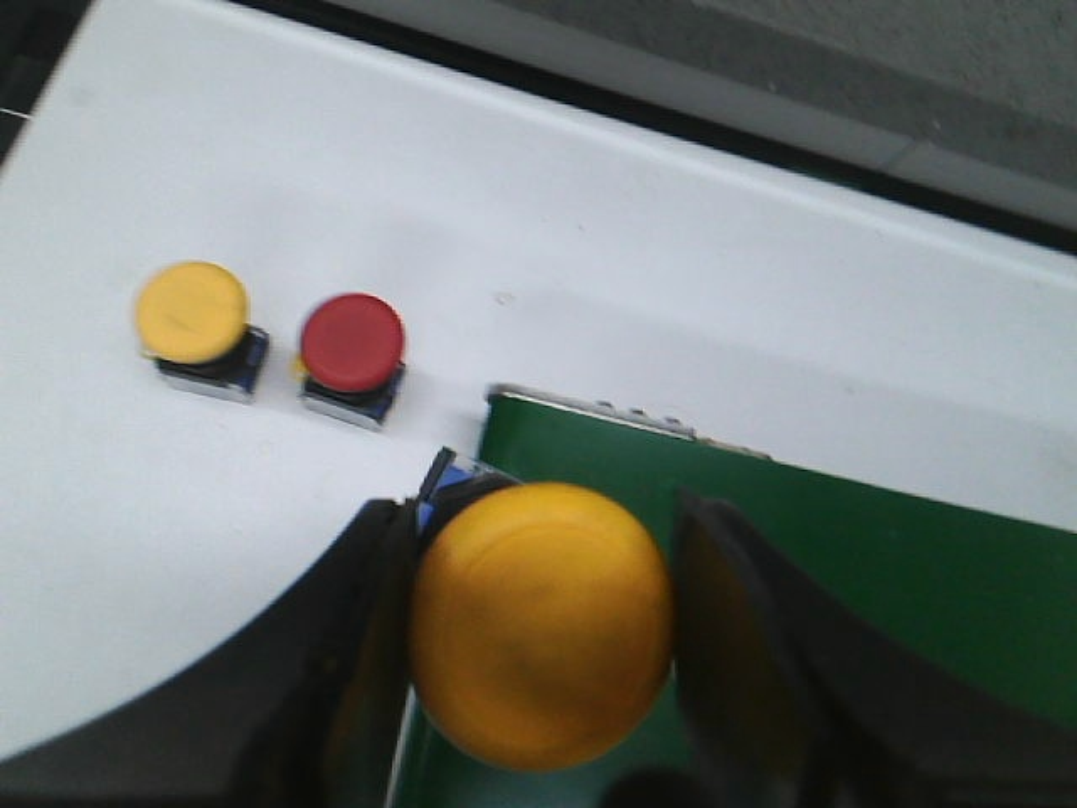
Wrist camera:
grip width for the red button at [354, 335] - 35 mm.
the large yellow button at [541, 640] physical width - 35 mm.
the large yellow button at [541, 640] vs the red button at [354, 335] closest - The large yellow button.
